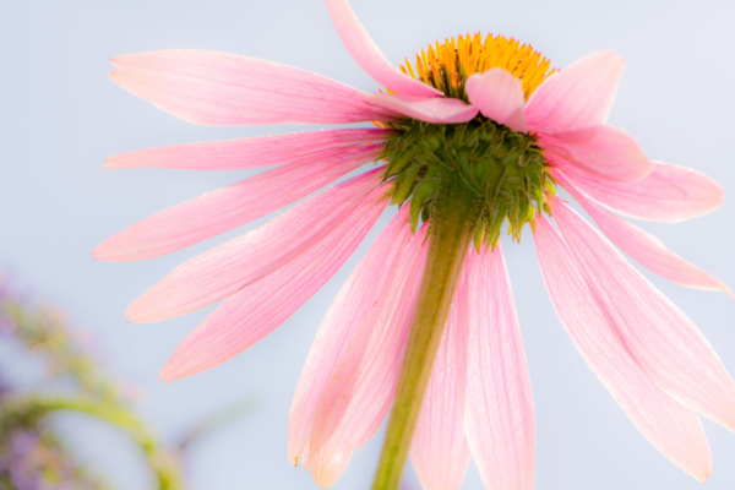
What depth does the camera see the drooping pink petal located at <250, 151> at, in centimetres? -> In this image, the depth of the drooping pink petal located at <250, 151> is roughly 13.5 centimetres.
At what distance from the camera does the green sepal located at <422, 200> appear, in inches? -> The green sepal located at <422, 200> lies at roughly 5.2 inches from the camera.
